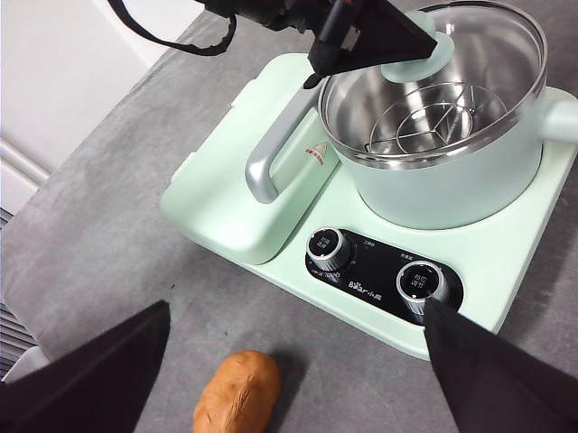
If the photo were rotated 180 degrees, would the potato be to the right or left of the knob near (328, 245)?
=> Right.
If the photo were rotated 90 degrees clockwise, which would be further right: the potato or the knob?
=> The knob.
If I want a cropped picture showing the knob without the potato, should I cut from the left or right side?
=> Left.
